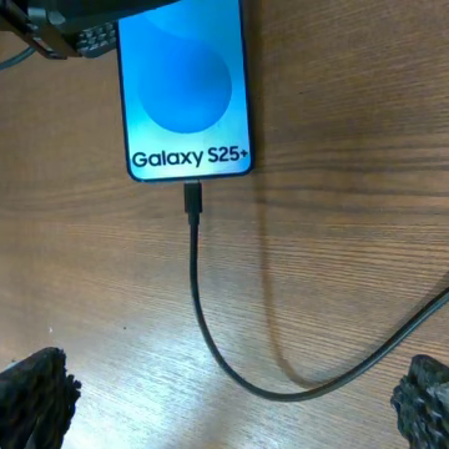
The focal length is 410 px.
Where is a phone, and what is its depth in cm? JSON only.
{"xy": [188, 139], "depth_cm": 23.8}
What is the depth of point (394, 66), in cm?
19.8
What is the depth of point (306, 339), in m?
0.235
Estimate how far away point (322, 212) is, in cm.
22.5
